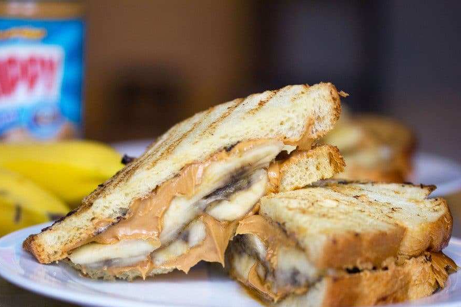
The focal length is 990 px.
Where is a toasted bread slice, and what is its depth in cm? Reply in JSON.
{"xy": [191, 151], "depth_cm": 37.8}
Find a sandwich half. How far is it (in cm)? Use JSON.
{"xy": [191, 187], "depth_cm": 37.5}
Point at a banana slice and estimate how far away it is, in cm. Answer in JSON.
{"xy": [111, 251], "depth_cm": 37.6}
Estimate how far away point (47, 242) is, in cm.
37.6
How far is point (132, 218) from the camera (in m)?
0.38
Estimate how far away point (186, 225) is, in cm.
38.1
